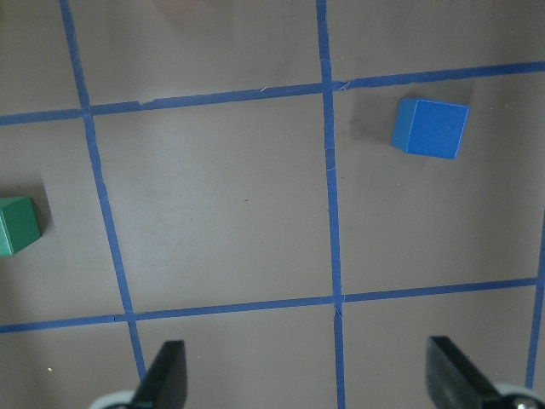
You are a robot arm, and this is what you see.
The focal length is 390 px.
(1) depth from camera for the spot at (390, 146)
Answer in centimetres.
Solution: about 41.2 cm
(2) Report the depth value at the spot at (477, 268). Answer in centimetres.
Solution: about 45.2 cm
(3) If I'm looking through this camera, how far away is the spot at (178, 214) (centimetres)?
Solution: about 43.1 cm
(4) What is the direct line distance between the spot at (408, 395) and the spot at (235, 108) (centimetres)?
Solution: about 41.4 cm
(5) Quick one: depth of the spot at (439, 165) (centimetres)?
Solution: about 41.8 cm
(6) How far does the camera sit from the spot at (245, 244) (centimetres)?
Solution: about 44.2 cm
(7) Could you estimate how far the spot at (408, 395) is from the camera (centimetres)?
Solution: about 50.1 cm
